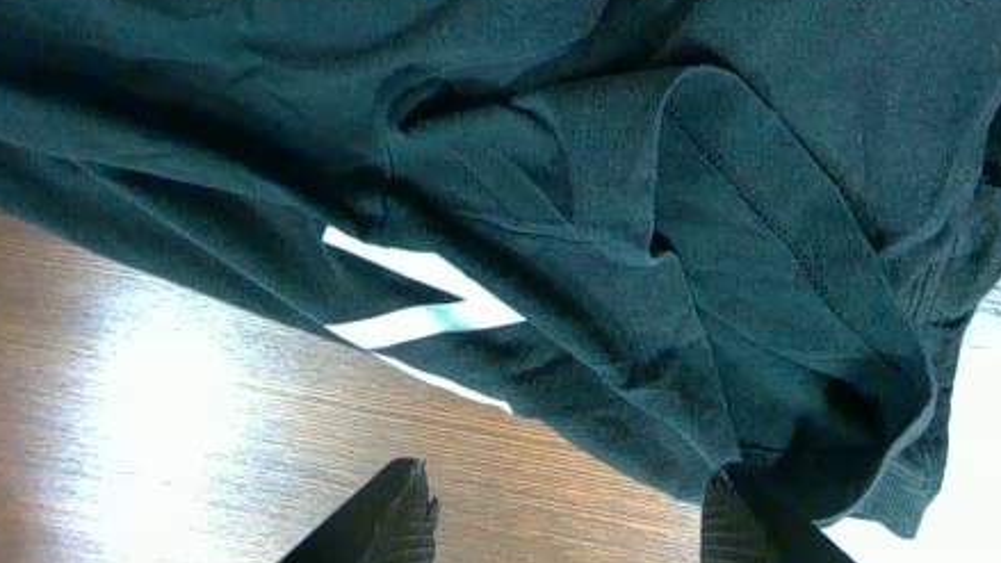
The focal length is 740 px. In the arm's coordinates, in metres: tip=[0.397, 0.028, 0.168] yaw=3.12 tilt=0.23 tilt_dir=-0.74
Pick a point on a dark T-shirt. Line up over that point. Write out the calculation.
Dark T-shirt: pixel (630, 160)
Spot straight below the gripper: (641, 235)
Gap right in the picture ≈ -0.003 m
Gap up in the picture ≈ 0.021 m
Picture right, in the arm's axes = (cos(yaw), sin(yaw)) = (cos(3.12), sin(3.12)) = (-1.000, 0.022)
Picture up, in the arm's axes = (-sin(yaw), cos(yaw)) = (-0.022, -1.000)
Move = gap right * picture right + gap up * picture up = -0.003 * (-1.000, 0.022) + 0.021 * (-0.022, -1.000) = (0.003, -0.021) m
Goal = tip + move = (0.397, 0.028) + (0.003, -0.021) = (0.400, 0.007) m
Distance to move = sqrt(0.003^2 + (-0.021)^2) = 0.021 m
Already lined up (within 0.02 m)? 0.021 >= 0.02, so no
